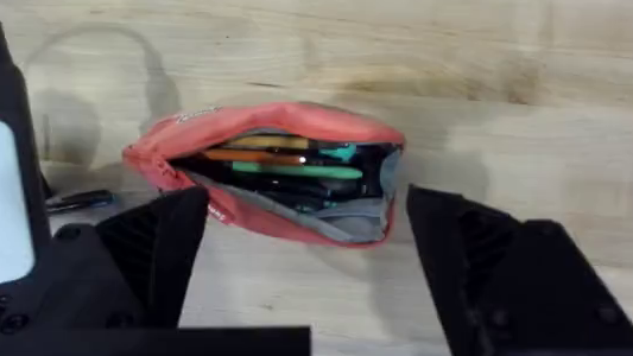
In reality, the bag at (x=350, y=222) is 10 centimetres wide.
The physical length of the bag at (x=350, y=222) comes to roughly 21 centimetres.
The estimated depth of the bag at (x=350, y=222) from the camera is 33 centimetres.
